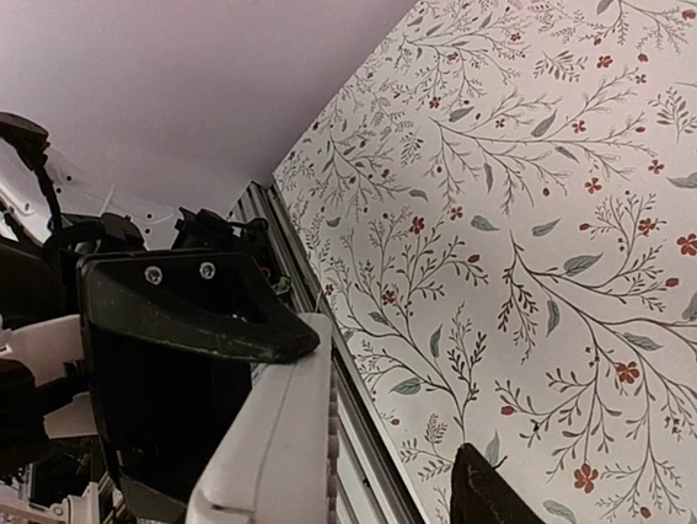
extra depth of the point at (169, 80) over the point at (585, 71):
27.4 centimeters
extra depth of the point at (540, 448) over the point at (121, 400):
11.3 centimeters
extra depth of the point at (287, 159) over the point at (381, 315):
28.6 centimeters
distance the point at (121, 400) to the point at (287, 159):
60.0 centimeters
